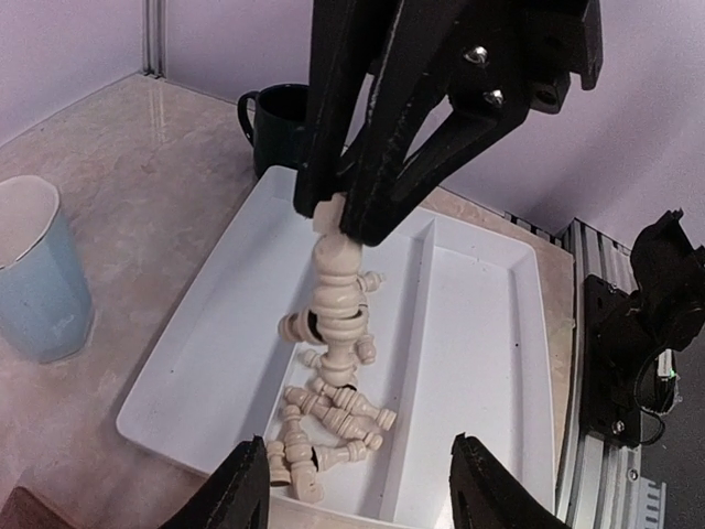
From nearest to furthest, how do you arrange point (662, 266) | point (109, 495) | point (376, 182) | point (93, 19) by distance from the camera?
point (376, 182) < point (109, 495) < point (662, 266) < point (93, 19)

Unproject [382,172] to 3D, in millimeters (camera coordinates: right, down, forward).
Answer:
(8, -24, 100)

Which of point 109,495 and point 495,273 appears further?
point 495,273

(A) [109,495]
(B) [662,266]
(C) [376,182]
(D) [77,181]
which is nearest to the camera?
(C) [376,182]

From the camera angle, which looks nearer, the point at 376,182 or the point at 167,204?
the point at 376,182

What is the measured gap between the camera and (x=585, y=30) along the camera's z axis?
0.260ft

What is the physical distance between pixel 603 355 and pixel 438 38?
34.5 centimetres

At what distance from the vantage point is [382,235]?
11.4 cm

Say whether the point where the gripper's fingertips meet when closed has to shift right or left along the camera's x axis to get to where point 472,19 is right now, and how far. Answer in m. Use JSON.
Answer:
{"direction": "right", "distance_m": 0.028}

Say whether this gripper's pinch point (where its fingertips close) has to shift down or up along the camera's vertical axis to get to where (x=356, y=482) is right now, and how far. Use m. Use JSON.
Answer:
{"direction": "down", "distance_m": 0.082}

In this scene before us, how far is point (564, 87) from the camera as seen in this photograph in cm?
10.9

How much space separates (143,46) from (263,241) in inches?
20.08

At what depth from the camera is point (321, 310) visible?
0.389ft

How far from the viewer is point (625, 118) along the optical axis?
369 mm

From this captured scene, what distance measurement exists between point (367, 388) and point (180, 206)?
0.785 feet

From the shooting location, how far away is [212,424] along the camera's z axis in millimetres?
220

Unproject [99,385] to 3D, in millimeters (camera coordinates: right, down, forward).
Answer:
(-173, 82, 217)

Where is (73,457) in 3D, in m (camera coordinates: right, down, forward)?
(-0.177, 0.122, 0.180)

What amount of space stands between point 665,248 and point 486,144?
23.3 centimetres

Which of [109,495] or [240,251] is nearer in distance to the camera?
[109,495]

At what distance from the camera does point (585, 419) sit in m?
0.27

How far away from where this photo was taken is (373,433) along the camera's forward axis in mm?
231

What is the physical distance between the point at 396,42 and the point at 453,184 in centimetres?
45.9

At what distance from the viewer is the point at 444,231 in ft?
1.19

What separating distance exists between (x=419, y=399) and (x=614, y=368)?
20.1 centimetres

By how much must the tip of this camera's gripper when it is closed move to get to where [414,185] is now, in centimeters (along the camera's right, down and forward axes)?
(1.7, -7.4, 2.0)

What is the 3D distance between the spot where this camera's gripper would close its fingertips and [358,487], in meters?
0.15
